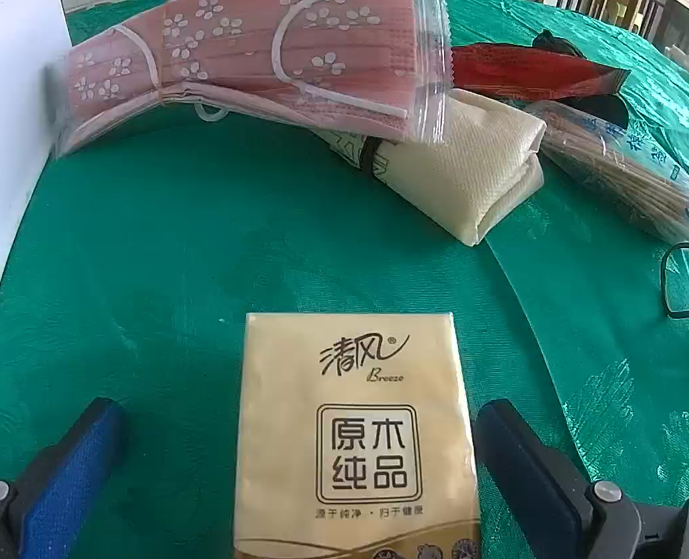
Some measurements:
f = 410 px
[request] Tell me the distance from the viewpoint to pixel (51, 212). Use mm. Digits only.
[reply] 146
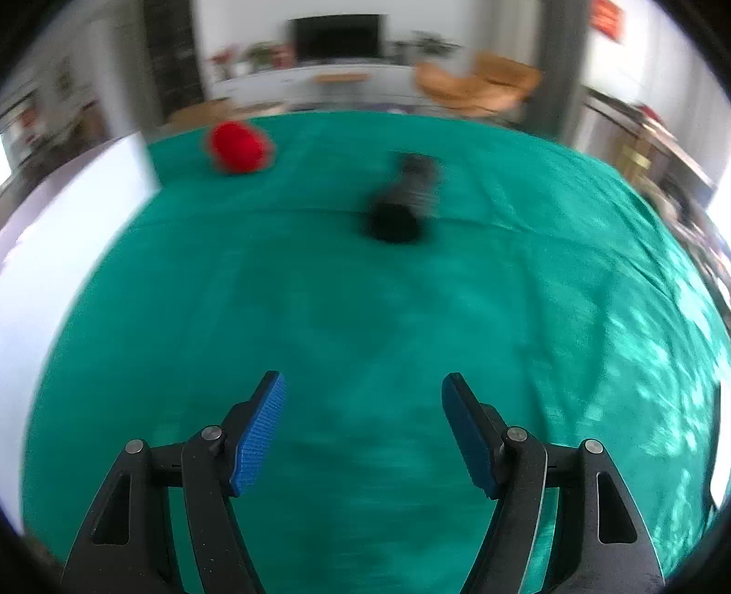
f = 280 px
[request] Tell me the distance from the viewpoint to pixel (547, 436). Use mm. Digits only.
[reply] 113
